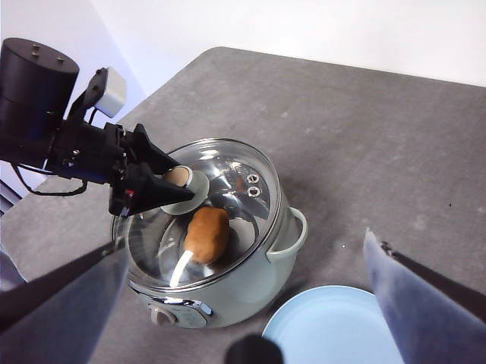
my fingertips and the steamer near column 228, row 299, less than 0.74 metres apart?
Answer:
Yes.
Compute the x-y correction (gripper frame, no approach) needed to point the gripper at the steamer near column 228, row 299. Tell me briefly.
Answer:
Move 0.025 metres to the left and 0.212 metres down.
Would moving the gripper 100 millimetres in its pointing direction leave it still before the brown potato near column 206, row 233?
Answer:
Yes.
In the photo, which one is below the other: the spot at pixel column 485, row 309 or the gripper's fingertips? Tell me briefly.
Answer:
The spot at pixel column 485, row 309 appears below the gripper's fingertips in the photo.
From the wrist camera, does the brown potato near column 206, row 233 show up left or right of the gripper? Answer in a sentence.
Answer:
For alignment with the brown potato near column 206, row 233, the direction of travel is left.
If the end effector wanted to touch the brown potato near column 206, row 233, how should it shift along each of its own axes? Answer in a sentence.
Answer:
Shift 0.058 metres to the left, 0.167 metres down and 0.298 metres forward.
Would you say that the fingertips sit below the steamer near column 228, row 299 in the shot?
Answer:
No.
